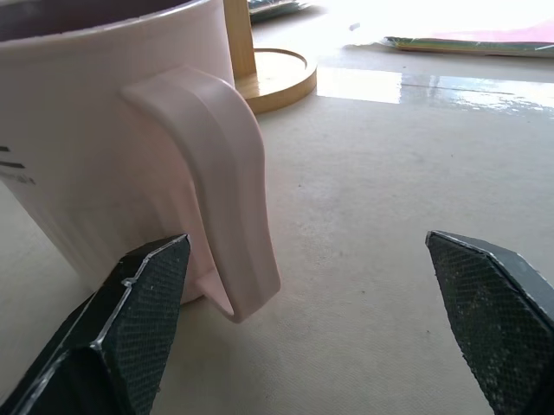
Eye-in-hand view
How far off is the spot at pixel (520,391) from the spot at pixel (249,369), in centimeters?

Somewhere around 7.7 centimeters.

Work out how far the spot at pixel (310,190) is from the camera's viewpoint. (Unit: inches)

The depth is 7.2 inches.

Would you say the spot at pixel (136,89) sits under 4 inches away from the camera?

yes

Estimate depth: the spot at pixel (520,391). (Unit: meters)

0.062 meters.

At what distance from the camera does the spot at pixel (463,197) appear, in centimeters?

About 16.9 centimeters.

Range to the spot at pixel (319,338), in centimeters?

Roughly 12.0 centimeters from the viewpoint.

